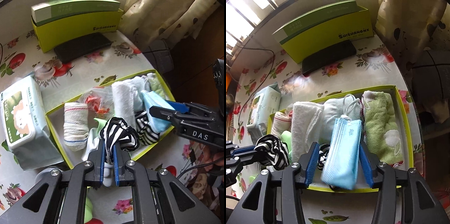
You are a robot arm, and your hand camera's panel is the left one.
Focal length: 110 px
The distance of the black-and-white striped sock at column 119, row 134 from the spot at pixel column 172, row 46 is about 0.852 meters.
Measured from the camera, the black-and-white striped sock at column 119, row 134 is 0.119 meters away.
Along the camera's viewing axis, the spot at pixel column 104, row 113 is 0.190 meters out.
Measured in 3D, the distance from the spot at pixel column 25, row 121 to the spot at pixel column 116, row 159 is 0.141 meters.
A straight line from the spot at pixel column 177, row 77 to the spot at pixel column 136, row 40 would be 0.607 meters long.
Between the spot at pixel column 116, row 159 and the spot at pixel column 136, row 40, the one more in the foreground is the spot at pixel column 116, row 159.
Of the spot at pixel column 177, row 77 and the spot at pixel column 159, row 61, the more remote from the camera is the spot at pixel column 177, row 77.
